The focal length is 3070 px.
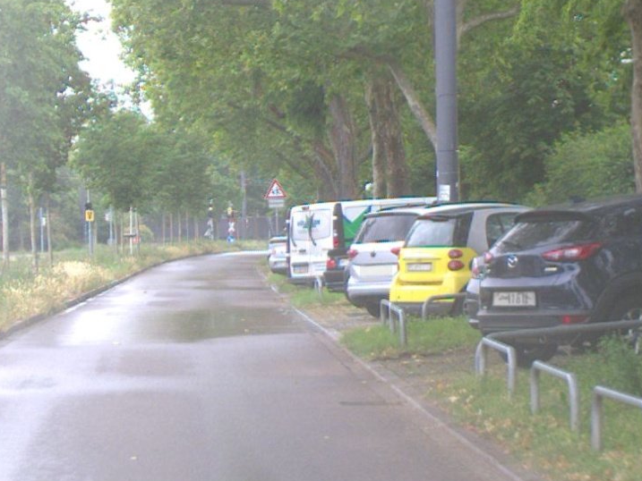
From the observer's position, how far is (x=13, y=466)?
57.9 feet

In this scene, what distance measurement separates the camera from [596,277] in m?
27.0

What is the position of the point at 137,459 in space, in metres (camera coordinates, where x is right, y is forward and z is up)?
(-1.10, 18.39, -1.31)

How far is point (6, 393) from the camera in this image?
24723 millimetres

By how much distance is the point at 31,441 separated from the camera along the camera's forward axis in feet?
65.5

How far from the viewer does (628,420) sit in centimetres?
1837

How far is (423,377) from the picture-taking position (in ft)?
87.3

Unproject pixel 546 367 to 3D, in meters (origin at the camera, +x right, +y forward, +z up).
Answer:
(1.85, 25.27, -1.04)

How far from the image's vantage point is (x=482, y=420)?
21.2m

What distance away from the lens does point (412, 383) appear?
2619 centimetres

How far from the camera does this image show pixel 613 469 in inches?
656
